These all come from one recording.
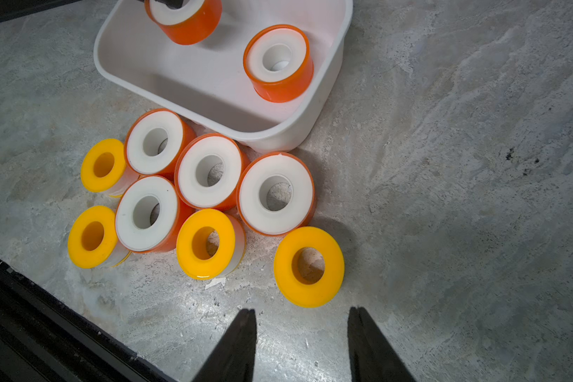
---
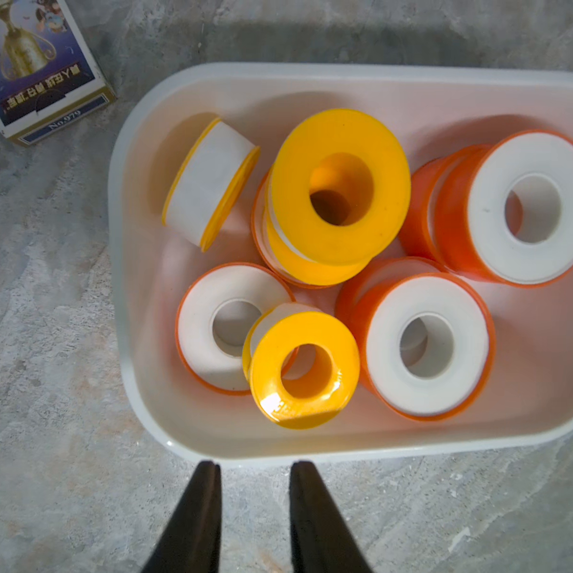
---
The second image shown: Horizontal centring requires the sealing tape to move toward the left.
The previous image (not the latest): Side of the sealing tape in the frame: left.
